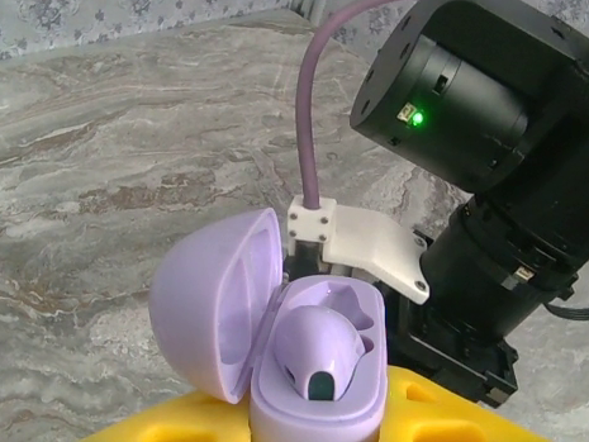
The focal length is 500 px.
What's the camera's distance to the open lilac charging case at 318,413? The open lilac charging case at 318,413 sits about 2.6 inches away.
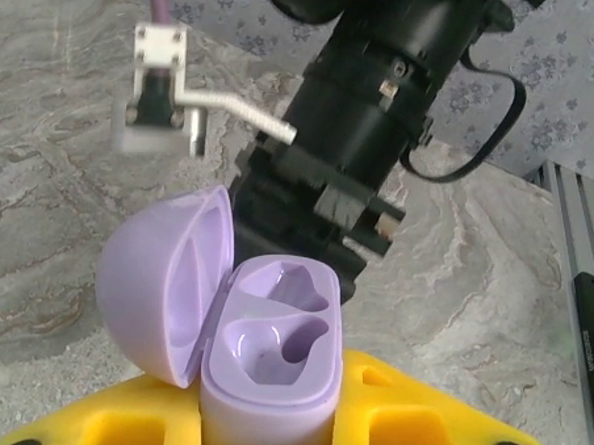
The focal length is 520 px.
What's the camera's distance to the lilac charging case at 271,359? The lilac charging case at 271,359 sits about 3.2 inches away.
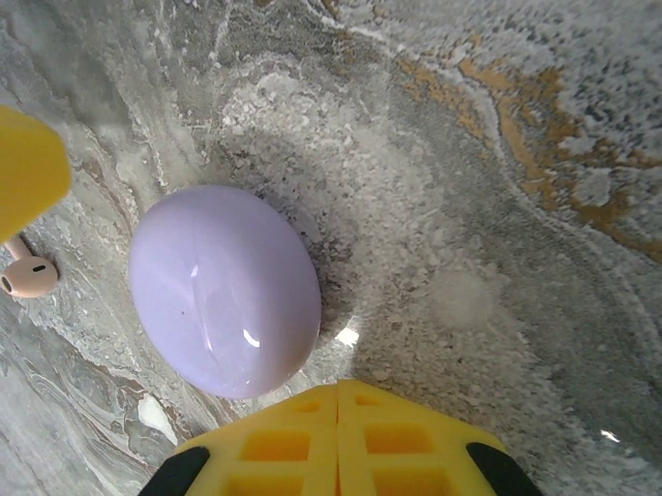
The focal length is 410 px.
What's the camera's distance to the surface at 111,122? The surface at 111,122 sits about 4.4 inches away.
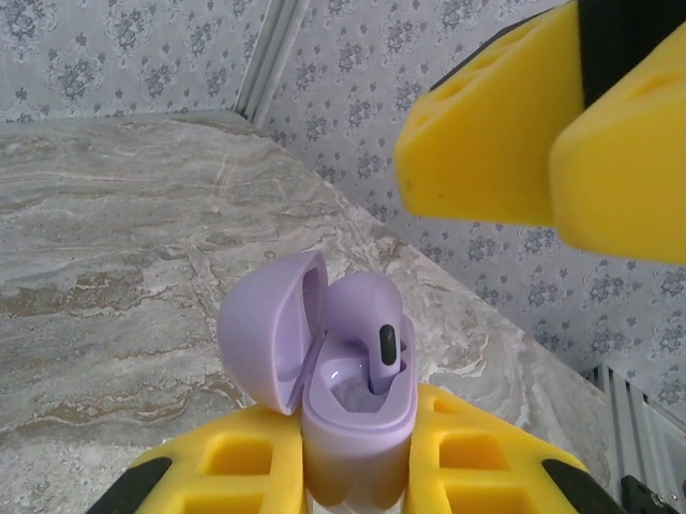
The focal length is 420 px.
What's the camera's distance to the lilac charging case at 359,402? The lilac charging case at 359,402 sits about 3.1 inches away.
